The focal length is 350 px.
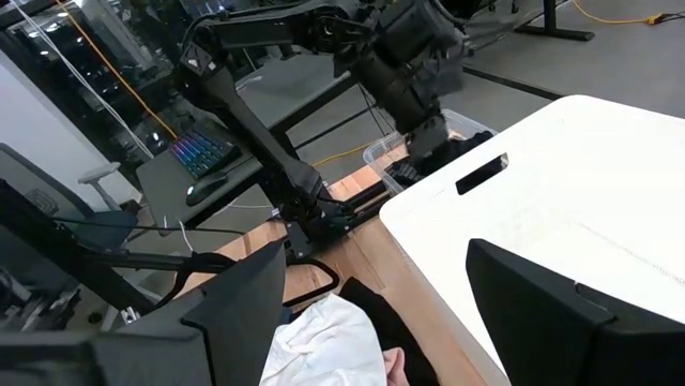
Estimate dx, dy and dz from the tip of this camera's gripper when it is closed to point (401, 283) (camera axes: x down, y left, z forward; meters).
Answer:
(0.137, -0.077, 0.484)

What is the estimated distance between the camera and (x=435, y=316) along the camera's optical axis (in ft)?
1.713

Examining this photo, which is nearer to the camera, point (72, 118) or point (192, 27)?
point (192, 27)

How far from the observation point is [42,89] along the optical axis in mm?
2863

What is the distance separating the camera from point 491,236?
19.56 inches

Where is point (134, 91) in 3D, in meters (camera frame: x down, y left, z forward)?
(-0.942, 2.033, 3.242)

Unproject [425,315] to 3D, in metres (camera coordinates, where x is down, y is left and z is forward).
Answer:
(0.189, -0.115, 0.530)

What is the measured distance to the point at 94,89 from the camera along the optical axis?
312.3 cm

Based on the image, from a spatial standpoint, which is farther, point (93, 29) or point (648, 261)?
point (93, 29)

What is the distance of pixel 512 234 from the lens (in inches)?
20.08

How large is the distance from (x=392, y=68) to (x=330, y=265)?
0.401m

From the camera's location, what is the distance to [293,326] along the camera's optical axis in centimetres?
55.3

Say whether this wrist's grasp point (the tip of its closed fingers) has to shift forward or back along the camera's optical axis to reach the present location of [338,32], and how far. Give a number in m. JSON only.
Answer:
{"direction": "forward", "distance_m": 0.310}

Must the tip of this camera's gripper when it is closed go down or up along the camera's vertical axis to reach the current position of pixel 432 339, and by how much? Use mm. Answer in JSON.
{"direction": "down", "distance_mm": 193}

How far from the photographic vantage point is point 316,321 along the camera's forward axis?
0.535m

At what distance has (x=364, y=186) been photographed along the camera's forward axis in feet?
2.749

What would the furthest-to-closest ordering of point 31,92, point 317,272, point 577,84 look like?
point 31,92 > point 577,84 > point 317,272

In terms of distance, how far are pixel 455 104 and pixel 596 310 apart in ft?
9.137

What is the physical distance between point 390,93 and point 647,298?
1.350 ft

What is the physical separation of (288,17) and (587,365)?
1.519 ft

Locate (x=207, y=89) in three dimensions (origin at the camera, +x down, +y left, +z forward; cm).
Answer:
(-15.5, 21.7, 52.4)

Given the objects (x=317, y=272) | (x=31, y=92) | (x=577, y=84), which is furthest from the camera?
(x=31, y=92)

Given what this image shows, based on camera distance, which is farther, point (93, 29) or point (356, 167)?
point (93, 29)

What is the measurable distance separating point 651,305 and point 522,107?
215.0cm

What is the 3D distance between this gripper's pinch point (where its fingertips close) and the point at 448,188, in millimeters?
347

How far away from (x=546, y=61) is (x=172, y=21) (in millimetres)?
3230

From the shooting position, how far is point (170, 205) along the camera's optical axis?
1.023 metres
